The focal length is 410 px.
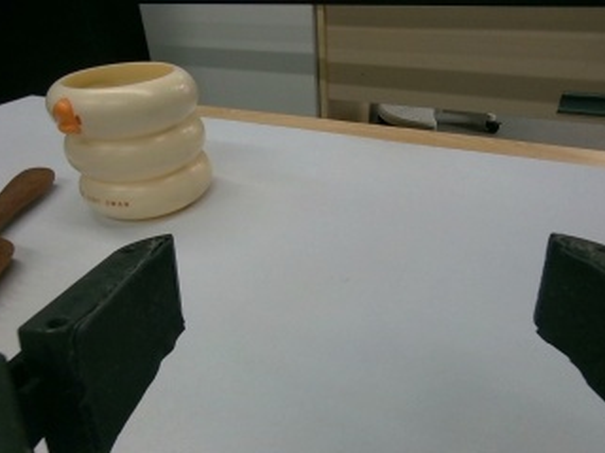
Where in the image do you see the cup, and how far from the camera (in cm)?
(129,138), 28.5 cm

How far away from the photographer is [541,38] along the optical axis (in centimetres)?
115.2

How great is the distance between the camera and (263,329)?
22.0 centimetres

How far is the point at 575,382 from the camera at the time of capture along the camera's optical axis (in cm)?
18.0

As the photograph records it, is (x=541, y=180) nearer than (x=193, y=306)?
No

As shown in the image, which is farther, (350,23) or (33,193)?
(350,23)

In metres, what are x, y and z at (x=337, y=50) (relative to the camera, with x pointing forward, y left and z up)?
(1.429, -0.124, 0.618)

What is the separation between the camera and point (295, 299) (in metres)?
0.24

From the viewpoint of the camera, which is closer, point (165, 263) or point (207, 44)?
point (165, 263)

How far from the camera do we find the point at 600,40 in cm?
109.2

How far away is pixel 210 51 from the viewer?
5.220ft

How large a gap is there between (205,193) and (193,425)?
0.689 ft

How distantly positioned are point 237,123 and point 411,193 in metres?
0.25

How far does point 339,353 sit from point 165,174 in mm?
188

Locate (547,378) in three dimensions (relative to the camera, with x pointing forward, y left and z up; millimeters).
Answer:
(183, -113, -70)

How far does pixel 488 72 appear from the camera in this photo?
1264mm

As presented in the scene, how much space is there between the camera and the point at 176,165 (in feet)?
1.01

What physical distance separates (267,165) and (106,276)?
322mm
